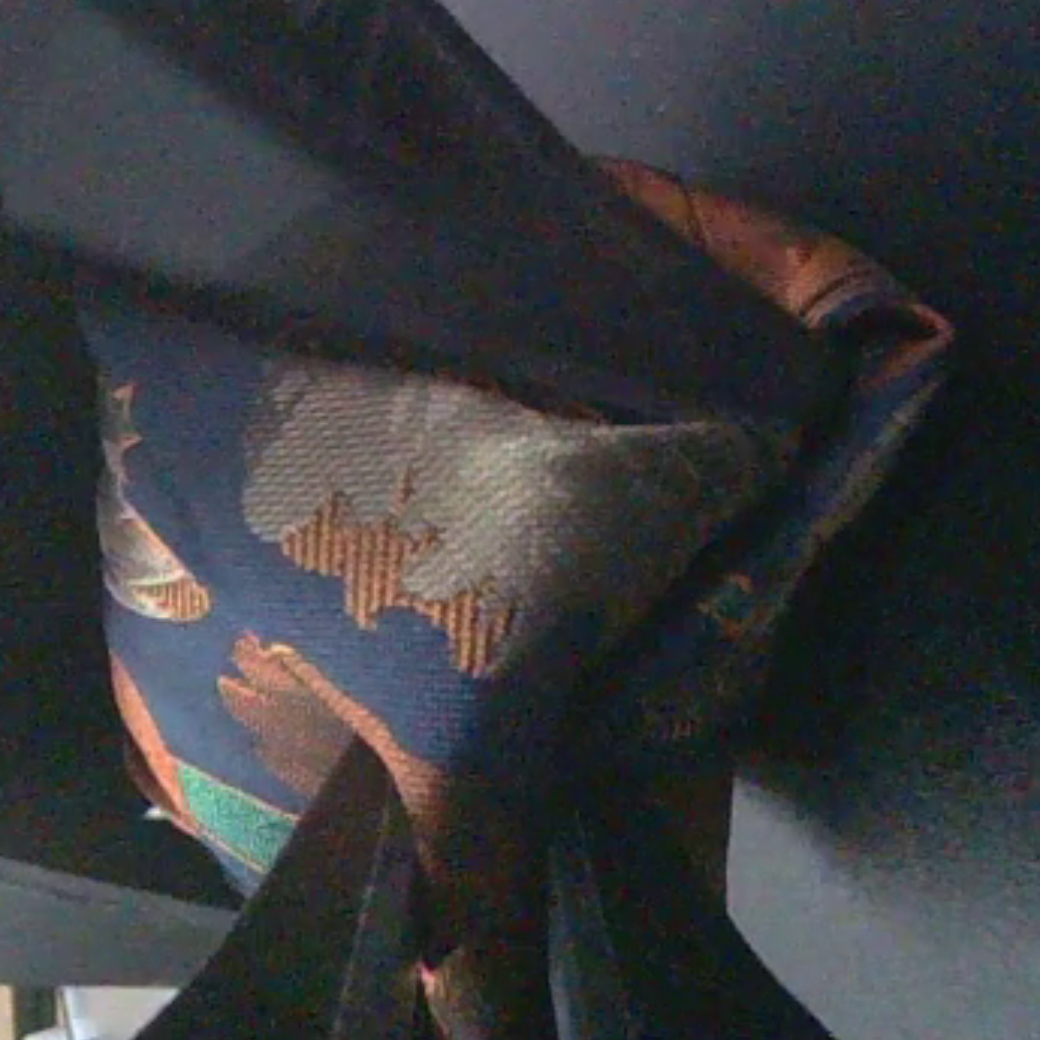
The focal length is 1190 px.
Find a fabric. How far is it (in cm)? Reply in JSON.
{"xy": [471, 580], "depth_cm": 7.5}
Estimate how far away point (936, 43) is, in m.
0.099
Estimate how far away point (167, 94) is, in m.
0.078
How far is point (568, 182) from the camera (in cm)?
8.6
